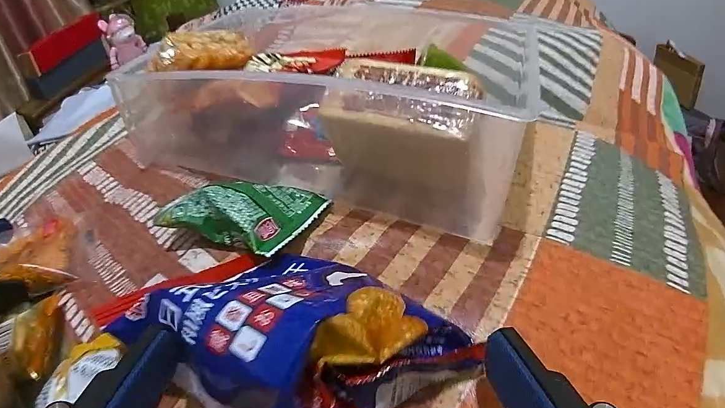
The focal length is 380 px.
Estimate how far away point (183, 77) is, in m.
0.187
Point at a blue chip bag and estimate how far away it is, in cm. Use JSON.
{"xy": [296, 350], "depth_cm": 8.8}
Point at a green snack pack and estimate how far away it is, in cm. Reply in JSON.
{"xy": [247, 213], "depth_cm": 17.2}
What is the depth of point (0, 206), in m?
0.273
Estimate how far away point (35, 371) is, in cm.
12.7
